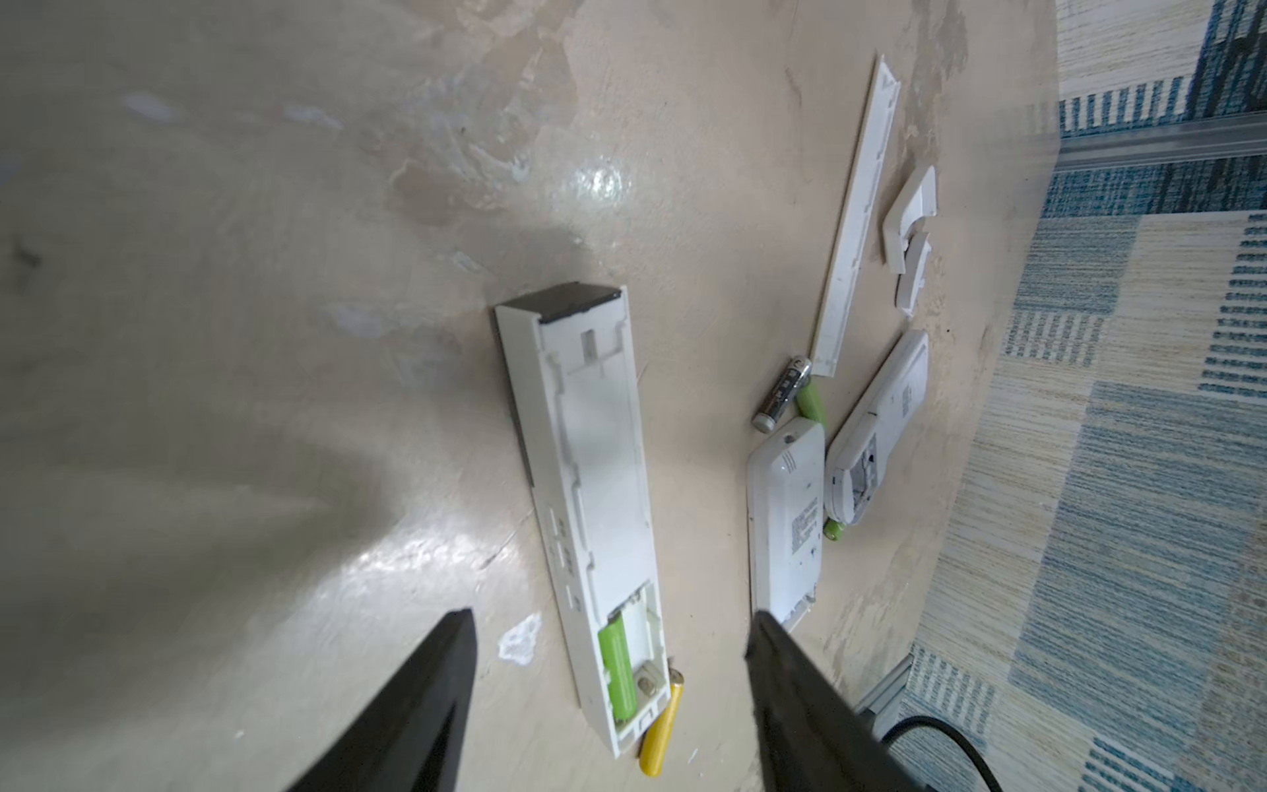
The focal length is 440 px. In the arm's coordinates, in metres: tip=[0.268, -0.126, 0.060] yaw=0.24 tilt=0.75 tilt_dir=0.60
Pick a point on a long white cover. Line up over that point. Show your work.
Long white cover: at (856, 220)
Going straight down, the gripper lands at: (494, 539)
Gap right in the image ~ 0.214 m
Gap up in the image ~ 0.097 m
Image right, in the arm's axes = (cos(yaw), sin(yaw)) = (cos(0.24), sin(0.24)) = (0.971, 0.238)
Image up, in the arm's axes = (-sin(yaw), cos(yaw)) = (-0.238, 0.971)
Move = gap right * image right + gap up * image up = 0.214 * (0.971, 0.238) + 0.097 * (-0.238, 0.971) = (0.185, 0.145) m
Goal = tip + move = (0.268, -0.126) + (0.185, 0.145) = (0.453, 0.019) m
Length of the move = sqrt(0.185**2 + 0.145**2) = 0.235 m
Already lined up (within 0.02 m)? 0.235 >= 0.02, so no
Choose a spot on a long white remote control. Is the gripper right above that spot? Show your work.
Long white remote control: at (589, 480)
Going straight down, the gripper lands at: (494, 539)
Gap right in the image ~ 0.016 m
Gap up in the image ~ 0.021 m
Image right, in the arm's axes = (cos(yaw), sin(yaw)) = (cos(0.24), sin(0.24)) = (0.971, 0.238)
Image up, in the arm's axes = (-sin(yaw), cos(yaw)) = (-0.238, 0.971)
Move = gap right * image right + gap up * image up = 0.016 * (0.971, 0.238) + 0.021 * (-0.238, 0.971) = (0.011, 0.024) m
Goal = tip + move = (0.268, -0.126) + (0.011, 0.024) = (0.279, -0.102) m
Length of the move = sqrt(0.011**2 + 0.024**2) = 0.026 m
Lined up (within 0.02 m)? 0.026 >= 0.02, so no
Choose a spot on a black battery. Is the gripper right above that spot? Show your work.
Black battery: at (780, 395)
Going straight down, the gripper lands at: (494, 539)
Gap right in the image ~ 0.145 m
Gap up in the image ~ 0.018 m
Image right, in the arm's axes = (cos(yaw), sin(yaw)) = (cos(0.24), sin(0.24)) = (0.971, 0.238)
Image up, in the arm's axes = (-sin(yaw), cos(yaw)) = (-0.238, 0.971)
Move = gap right * image right + gap up * image up = 0.145 * (0.971, 0.238) + 0.018 * (-0.238, 0.971) = (0.137, 0.052) m
Goal = tip + move = (0.268, -0.126) + (0.137, 0.052) = (0.405, -0.074) m
Length of the move = sqrt(0.137**2 + 0.052**2) = 0.147 m
Lined up (within 0.02 m)? 0.147 >= 0.02, so no
